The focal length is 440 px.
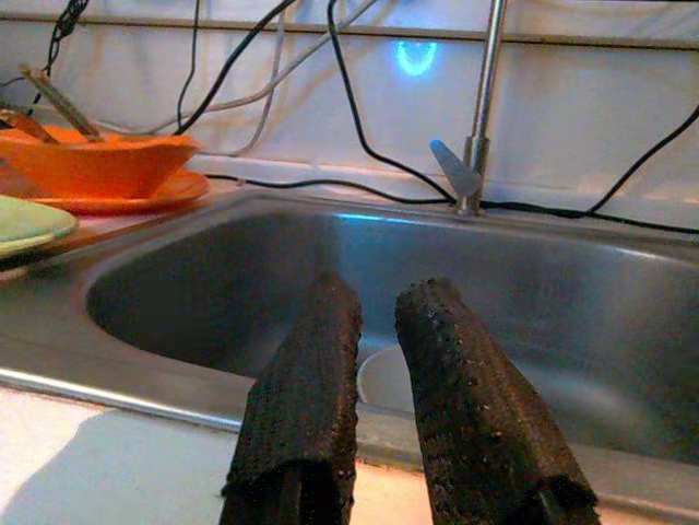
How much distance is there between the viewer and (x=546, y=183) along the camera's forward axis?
53.1 centimetres

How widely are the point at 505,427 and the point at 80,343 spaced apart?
0.577ft

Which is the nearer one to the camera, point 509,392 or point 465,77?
point 509,392

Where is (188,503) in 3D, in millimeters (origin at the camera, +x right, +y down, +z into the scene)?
(-42, 64, 113)

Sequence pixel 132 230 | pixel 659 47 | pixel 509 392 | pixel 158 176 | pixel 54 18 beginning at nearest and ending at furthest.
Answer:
pixel 509 392 < pixel 132 230 < pixel 158 176 < pixel 659 47 < pixel 54 18

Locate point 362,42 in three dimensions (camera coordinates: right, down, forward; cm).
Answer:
(1.4, -25.5, 52.0)

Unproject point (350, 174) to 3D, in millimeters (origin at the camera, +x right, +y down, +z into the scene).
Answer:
(-1, -105, 563)

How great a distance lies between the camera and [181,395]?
0.488ft

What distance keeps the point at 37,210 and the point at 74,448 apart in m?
0.244

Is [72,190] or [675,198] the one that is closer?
[72,190]

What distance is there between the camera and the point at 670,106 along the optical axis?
48.1 cm

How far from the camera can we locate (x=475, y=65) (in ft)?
1.640

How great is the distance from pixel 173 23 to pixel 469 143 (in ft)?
1.319

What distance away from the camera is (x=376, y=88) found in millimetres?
532

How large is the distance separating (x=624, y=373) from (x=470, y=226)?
0.679ft

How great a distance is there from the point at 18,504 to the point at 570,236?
0.467 m

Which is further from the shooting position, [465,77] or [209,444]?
[465,77]

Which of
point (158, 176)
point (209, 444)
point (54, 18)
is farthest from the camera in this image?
point (54, 18)

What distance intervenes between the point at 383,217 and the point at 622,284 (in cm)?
24.8

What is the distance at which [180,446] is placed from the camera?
13.0cm

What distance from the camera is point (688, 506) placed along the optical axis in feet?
0.392

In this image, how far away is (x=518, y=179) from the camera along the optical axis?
21.14 inches

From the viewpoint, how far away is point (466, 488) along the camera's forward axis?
6.4 centimetres
